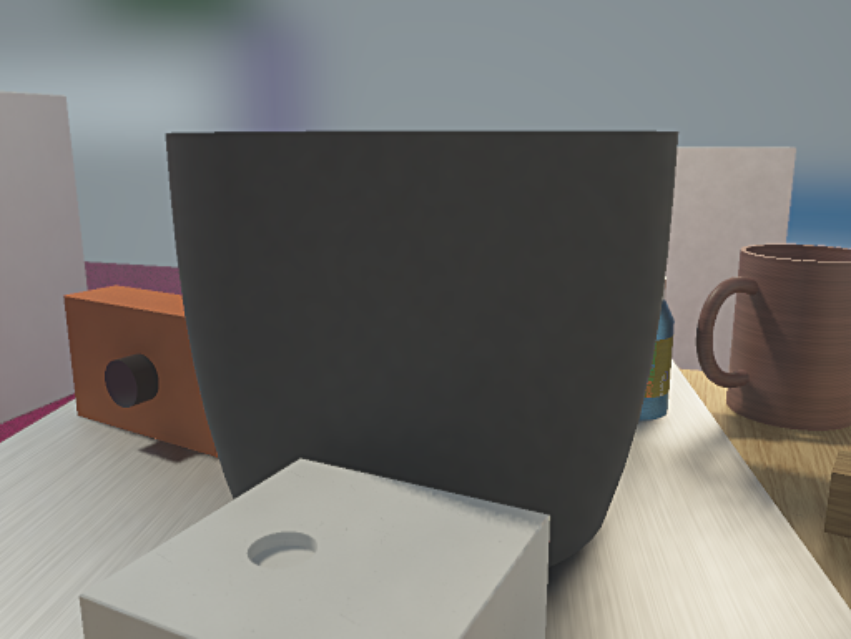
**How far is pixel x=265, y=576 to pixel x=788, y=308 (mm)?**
371

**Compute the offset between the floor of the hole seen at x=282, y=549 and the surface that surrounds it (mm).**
4

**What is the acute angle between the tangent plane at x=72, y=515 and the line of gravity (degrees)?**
90

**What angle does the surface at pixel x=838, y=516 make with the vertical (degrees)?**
0

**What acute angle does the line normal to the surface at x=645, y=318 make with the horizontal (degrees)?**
4

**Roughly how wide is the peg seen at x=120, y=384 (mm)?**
29

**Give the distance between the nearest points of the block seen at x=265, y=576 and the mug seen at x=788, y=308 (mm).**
276

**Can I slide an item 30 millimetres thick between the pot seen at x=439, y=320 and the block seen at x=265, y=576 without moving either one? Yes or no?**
No.

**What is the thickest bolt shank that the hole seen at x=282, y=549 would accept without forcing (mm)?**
19

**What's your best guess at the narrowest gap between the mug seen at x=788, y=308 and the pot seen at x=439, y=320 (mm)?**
85

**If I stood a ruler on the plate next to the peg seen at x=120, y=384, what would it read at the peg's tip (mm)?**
15

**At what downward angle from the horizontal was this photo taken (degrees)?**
14

